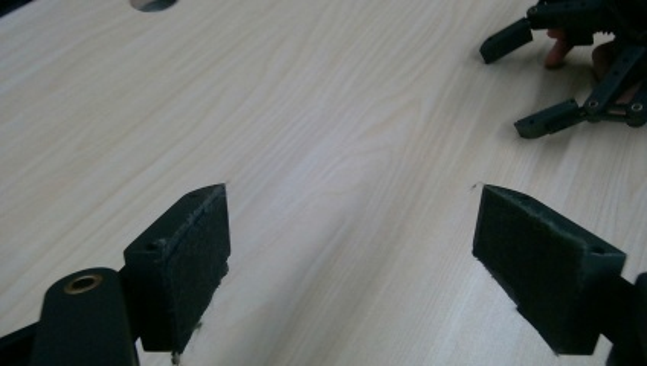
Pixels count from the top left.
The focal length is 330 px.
Input: How far is the spot at pixel (x=618, y=330) located from the spot at pixel (x=92, y=26)?
(A) 270 millimeters
(B) 403 millimeters
(C) 602 millimeters
Output: (B)
Input: the depth at the spot at pixel (x=582, y=298)?
(A) 94 millimeters
(B) 44 millimeters
(C) 65 millimeters
(D) 30 millimeters
Output: (C)
Input: I want to know how far the spot at pixel (x=458, y=141) is from the camera.
(A) 458 millimeters
(B) 258 millimeters
Output: (B)
